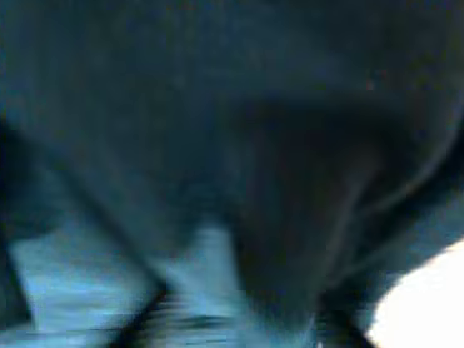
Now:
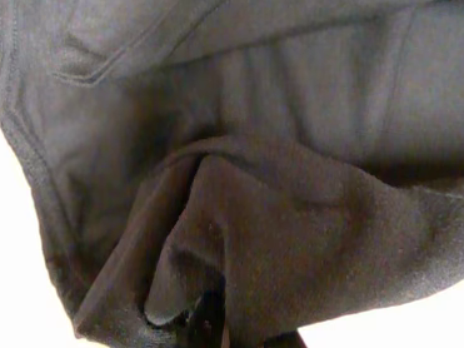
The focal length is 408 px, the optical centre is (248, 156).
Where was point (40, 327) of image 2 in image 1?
out of view
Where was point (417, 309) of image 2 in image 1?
out of view
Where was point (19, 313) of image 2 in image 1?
out of view
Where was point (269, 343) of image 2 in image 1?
on the gripper
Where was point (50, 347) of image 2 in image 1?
out of view
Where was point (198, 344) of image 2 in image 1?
on the gripper
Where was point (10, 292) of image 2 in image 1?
out of view
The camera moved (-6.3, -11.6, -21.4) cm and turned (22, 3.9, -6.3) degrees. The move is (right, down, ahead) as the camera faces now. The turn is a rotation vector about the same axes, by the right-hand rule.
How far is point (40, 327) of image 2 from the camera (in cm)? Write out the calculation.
In image 1: out of view, so can't triangulate
Depth ≈ 26.5 cm
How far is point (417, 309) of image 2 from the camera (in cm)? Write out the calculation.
In image 1: out of view, so can't triangulate
Depth ≈ 25.9 cm
